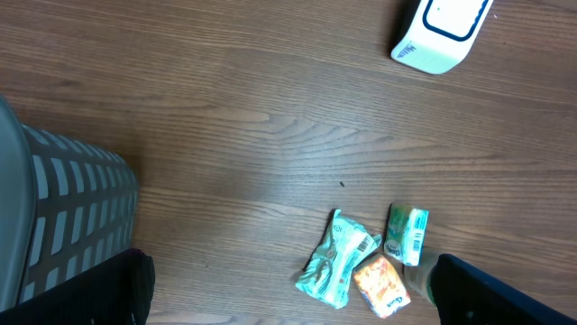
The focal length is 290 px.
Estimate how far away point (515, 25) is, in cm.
46.4
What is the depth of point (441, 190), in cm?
44.5
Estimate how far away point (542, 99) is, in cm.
47.0
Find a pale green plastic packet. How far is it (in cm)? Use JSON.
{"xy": [347, 245], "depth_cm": 39.5}
